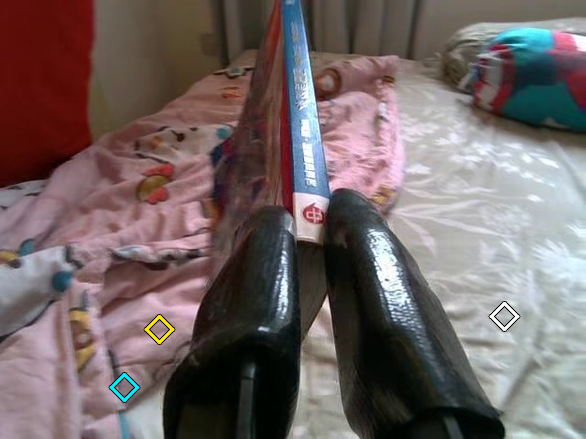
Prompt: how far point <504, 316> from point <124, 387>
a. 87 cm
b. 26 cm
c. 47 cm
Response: c.

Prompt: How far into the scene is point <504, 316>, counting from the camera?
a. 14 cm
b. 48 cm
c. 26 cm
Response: b.

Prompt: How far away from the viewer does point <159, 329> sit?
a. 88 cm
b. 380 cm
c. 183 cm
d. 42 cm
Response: d.

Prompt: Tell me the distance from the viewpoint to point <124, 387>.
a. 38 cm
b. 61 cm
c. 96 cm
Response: a.

